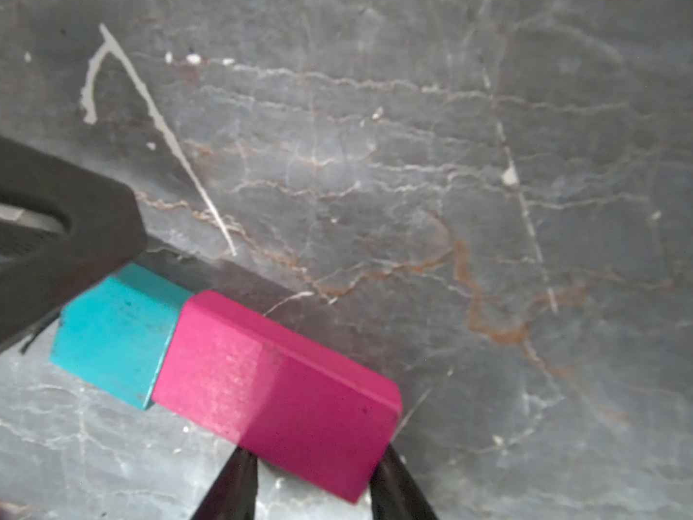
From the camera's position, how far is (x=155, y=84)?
3.45 inches

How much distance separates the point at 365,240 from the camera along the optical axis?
9.1cm

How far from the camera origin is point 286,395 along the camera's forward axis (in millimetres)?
78

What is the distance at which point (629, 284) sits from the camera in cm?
9.1

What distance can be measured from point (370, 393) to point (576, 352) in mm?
58

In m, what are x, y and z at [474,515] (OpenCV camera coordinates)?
(0.037, 0.070, 0.098)

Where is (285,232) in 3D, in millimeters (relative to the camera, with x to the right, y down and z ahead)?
(-18, -7, 91)

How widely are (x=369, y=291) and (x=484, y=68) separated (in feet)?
0.198

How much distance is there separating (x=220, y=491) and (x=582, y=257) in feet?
0.345

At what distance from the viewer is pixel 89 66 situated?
87mm

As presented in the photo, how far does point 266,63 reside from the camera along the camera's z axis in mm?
87

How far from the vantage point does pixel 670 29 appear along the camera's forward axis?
0.085 m

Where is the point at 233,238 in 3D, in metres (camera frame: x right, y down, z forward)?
(-0.033, -0.006, 0.091)

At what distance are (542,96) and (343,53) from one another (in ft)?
0.167

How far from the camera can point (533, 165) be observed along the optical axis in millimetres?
88

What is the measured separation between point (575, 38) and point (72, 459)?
18.5cm

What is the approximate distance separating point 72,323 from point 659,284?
0.151 meters

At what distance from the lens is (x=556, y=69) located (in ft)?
0.282
